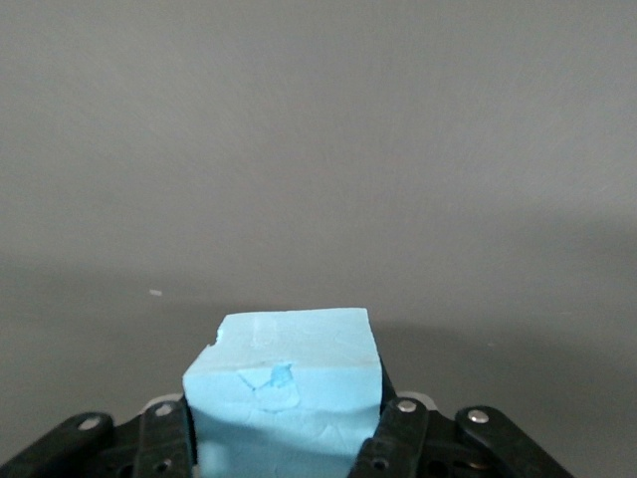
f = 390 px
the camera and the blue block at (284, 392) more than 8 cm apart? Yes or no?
yes

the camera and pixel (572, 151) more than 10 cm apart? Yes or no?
yes

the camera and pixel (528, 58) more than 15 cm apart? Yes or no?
yes

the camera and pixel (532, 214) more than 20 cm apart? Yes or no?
yes

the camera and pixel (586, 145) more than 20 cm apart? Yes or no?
yes

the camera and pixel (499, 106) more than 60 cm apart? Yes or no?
no

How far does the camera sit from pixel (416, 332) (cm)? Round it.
The depth is 27 cm.

